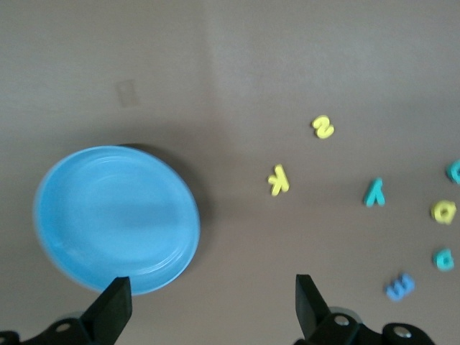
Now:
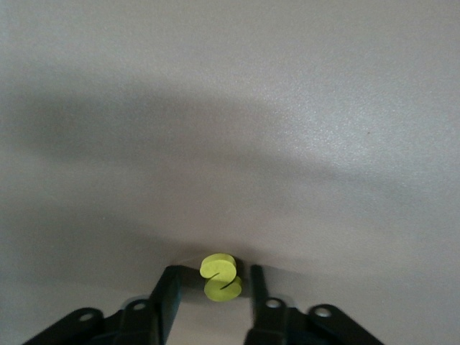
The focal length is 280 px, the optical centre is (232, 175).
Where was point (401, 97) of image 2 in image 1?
[381, 14]
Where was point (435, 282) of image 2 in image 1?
[425, 98]
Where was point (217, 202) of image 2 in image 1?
[311, 92]
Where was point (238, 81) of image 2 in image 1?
[306, 34]
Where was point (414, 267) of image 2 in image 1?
[412, 94]
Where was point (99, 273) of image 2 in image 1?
[267, 143]
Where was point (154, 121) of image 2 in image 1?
[275, 64]
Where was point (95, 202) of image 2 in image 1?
[258, 110]
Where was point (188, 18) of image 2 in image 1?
[279, 14]
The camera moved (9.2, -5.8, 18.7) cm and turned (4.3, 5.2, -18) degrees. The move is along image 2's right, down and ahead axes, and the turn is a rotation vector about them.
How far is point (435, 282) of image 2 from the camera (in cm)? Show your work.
Match in image 1: (425, 98)
Lens distortion: small
With the camera's turn undone = (425, 98) rotated by (-4.3, -5.2, 18) degrees = (398, 179)
Shift in y = 179 - 282 = -103 px
Pixels from centre = 179 - 175 = 4 px
Depth = (focal length * move down - pixels from centre * move ahead) / shift = (280 * (-5.8) - 4 * 18.7) / (-103) = (-1624 - 74.8) / (-103) = -1698.8 / (-103) = 16.5 cm
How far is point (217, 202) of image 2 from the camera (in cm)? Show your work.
Match in image 1: (311, 92)
Lens distortion: small
With the camera's turn undone = (311, 92) rotated by (-4.3, -5.2, 18) degrees = (301, 139)
Shift in x = 301 - 217 = 84 px
Pixels from centre = 301 - 232 = 69 px
Depth = (focal length * move right - pixels from centre * move ahead) / shift = (280 * 9.2 - 69 * 18.7) / 84 = (2576 - 1290.3) / 84 = 1285.7 / 84 = 15.3 cm
